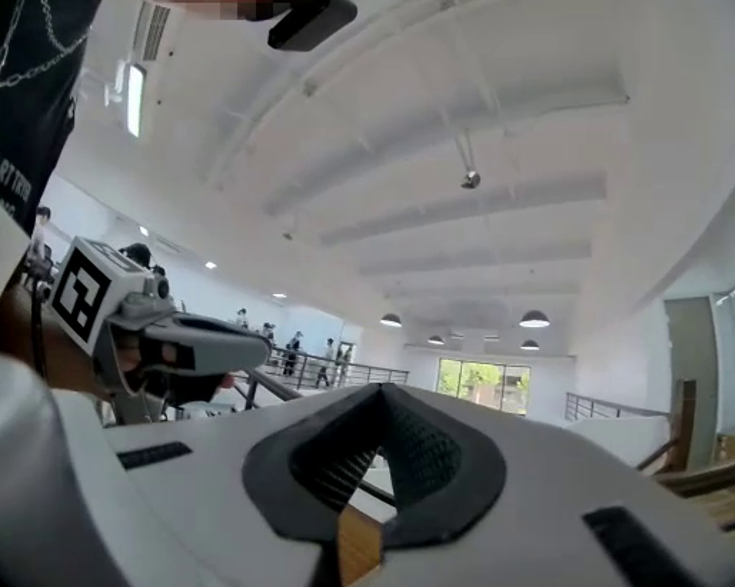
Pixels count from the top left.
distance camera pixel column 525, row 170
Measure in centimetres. Depth: 217.1 centimetres.
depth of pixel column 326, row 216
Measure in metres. Depth: 4.402 metres.
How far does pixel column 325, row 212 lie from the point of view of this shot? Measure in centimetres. About 425.8 centimetres.
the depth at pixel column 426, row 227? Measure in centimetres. Pixel column 426, row 227 sits about 391.6 centimetres away.
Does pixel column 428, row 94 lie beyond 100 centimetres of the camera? yes
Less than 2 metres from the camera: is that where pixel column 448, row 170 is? no
